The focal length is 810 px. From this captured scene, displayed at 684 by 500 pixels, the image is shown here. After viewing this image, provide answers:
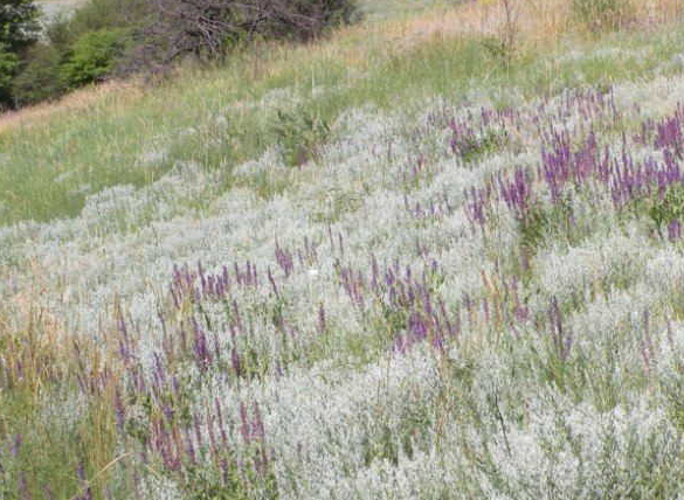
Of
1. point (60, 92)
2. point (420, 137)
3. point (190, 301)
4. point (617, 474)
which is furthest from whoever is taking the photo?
point (60, 92)

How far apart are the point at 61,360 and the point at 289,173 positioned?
15.1 ft

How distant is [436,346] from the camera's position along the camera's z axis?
129 inches

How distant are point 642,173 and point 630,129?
1.54 m

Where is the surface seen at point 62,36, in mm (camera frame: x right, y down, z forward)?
(-20449, -15541, 64221)

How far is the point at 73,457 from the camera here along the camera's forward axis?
3.21m

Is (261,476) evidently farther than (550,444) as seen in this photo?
Yes

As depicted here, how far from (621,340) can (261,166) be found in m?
6.49

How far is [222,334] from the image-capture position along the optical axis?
436 centimetres

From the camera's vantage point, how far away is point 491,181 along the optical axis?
18.5ft

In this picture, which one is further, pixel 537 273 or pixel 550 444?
pixel 537 273

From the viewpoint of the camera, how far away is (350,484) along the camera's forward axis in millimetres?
2376

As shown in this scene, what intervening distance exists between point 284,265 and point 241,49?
14152 millimetres

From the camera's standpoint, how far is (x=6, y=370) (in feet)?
13.6

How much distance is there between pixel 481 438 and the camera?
2536mm

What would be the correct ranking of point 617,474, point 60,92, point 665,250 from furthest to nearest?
point 60,92, point 665,250, point 617,474

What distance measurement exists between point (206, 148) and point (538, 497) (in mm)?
8996

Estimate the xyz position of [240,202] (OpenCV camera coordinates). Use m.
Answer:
(-0.94, -0.43, 7.86)

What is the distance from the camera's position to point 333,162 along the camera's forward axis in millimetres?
8345

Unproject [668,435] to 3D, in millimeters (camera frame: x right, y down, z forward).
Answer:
(933, 528, 2216)

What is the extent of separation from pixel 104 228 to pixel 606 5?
7939 mm

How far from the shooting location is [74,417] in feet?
11.7

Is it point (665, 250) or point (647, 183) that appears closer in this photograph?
point (665, 250)
